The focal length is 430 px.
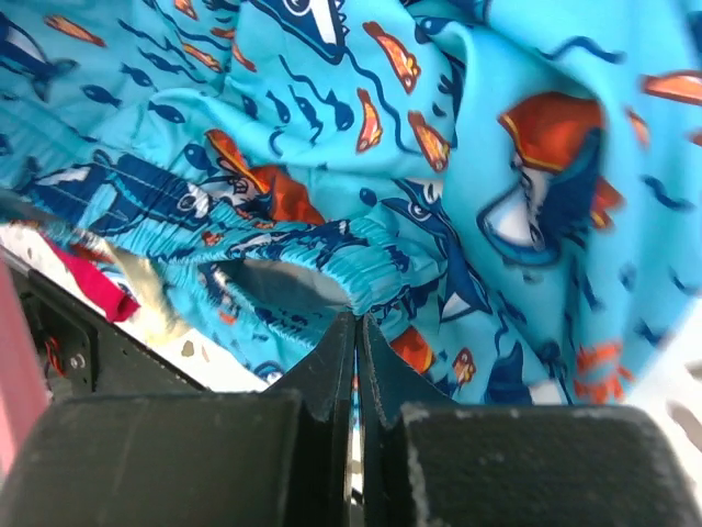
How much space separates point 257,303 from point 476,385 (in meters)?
0.111

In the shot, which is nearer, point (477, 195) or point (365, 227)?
point (477, 195)

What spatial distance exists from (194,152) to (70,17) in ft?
0.237

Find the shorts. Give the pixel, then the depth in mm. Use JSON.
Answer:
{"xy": [494, 165], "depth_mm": 126}

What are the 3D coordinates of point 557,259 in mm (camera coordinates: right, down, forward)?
(64, -3, 139)

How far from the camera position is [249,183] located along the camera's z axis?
0.206m

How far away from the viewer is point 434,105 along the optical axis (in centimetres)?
13.1

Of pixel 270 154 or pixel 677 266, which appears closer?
pixel 677 266

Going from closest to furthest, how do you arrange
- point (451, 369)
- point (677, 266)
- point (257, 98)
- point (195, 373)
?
1. point (677, 266)
2. point (451, 369)
3. point (257, 98)
4. point (195, 373)

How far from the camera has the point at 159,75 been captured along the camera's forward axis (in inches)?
7.77

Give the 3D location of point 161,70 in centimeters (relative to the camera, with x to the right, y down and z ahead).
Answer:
(-9.1, -9.2, 19.6)

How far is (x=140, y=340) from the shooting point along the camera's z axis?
0.350 m

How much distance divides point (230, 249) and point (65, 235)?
0.263 feet

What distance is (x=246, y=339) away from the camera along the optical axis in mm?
234

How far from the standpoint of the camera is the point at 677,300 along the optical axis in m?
0.134

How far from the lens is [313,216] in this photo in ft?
0.667

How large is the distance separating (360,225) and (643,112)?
0.332 ft

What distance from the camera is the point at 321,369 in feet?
0.307
